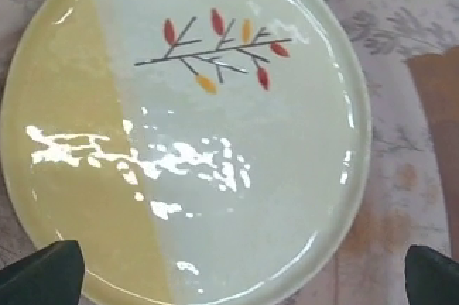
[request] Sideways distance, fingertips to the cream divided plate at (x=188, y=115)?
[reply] Left by 31 millimetres.
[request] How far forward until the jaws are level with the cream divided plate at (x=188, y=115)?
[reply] About 137 millimetres.
